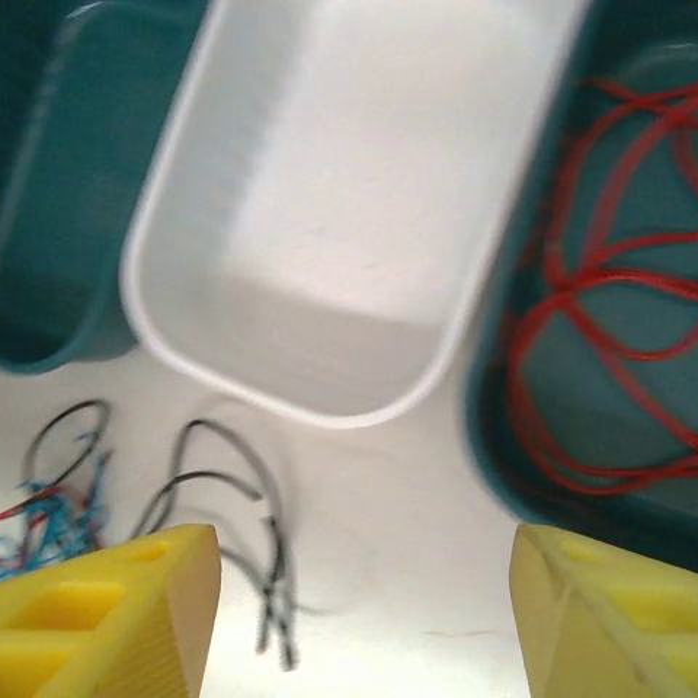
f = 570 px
(1) Suppose the left side of the image were blacked out. Would the part of the dark teal tray @ (48, 93) be hidden?
a: yes b: no
Solution: a
(2) The dark teal tray @ (48, 93) lands on which side, left or right, if the image is flipped top-to-bottom?
a: right b: left
Solution: b
